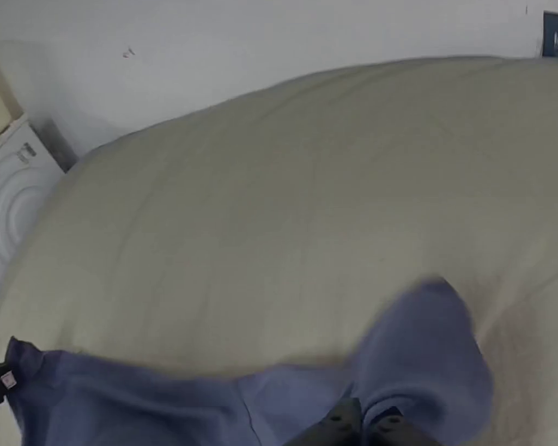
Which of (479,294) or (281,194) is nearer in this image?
(479,294)

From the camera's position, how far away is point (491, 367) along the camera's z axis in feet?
0.55

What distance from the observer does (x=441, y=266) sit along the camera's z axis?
243 millimetres

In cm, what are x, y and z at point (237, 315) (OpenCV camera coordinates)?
(-4.4, 8.9, 30.0)

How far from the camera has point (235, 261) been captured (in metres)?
0.35

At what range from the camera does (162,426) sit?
0.742 feet

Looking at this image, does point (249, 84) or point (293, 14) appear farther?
point (249, 84)

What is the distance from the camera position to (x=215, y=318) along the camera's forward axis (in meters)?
0.31

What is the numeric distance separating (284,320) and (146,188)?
0.47 meters

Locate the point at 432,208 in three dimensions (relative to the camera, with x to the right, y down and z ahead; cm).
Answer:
(15.6, -1.8, 29.2)

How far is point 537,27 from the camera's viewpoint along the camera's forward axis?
498mm

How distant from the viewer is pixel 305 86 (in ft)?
2.29

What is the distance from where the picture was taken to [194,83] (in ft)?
3.06

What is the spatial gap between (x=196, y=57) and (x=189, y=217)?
0.65 meters

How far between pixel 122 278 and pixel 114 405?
0.22m

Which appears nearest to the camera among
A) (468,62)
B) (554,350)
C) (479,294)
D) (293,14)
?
(554,350)

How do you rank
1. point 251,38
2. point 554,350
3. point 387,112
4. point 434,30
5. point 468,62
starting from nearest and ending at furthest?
point 554,350
point 387,112
point 468,62
point 434,30
point 251,38

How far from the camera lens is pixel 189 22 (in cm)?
79.4

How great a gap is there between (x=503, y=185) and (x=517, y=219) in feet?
0.17

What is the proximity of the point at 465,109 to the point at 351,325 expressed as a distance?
15.37 inches

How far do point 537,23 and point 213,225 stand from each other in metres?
0.88

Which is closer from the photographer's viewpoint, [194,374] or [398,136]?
[194,374]

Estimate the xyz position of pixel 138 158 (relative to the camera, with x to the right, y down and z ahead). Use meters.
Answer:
(-0.391, -0.181, 0.807)
